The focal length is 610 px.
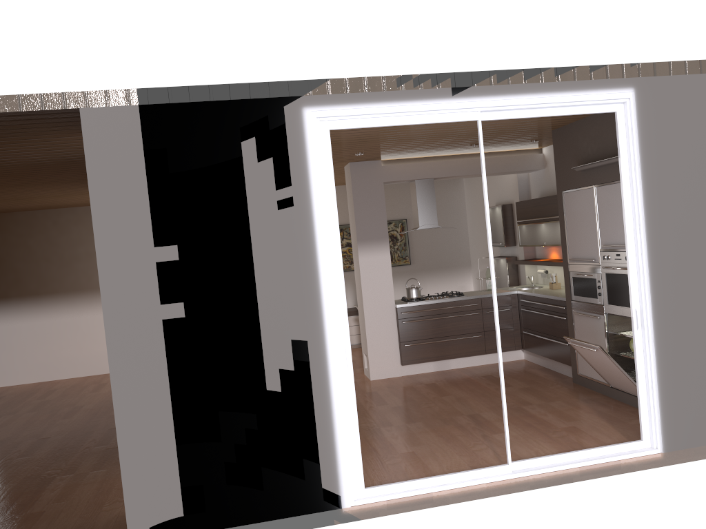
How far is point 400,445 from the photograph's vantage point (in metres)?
5.12

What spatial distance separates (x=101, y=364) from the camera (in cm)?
981

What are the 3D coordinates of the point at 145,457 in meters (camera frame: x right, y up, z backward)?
(-1.29, -1.20, -3.79)

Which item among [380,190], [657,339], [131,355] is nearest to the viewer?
[131,355]

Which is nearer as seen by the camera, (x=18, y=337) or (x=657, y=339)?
(x=657, y=339)

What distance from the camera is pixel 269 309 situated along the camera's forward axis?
3907 mm

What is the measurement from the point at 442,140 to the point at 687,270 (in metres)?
2.84

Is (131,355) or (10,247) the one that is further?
(10,247)

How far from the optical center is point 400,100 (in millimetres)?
4029

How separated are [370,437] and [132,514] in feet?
7.25

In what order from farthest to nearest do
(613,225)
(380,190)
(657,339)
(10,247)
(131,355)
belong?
(10,247)
(380,190)
(613,225)
(657,339)
(131,355)

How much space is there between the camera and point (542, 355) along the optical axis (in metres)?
7.30

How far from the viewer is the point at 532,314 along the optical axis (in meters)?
7.44

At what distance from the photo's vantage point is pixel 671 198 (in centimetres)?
439

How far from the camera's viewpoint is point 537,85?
4192 millimetres

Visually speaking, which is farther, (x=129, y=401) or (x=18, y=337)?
(x=18, y=337)

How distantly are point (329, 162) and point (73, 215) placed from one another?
7.13m

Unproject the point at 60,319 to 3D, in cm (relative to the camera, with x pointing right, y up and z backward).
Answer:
(-464, -88, -968)

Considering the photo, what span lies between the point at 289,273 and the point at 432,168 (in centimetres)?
417

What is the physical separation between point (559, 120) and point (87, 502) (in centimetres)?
521

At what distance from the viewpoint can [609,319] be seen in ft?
19.2

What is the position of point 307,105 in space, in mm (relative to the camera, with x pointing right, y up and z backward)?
(-290, 1019, -3921)

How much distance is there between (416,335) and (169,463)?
4237 mm
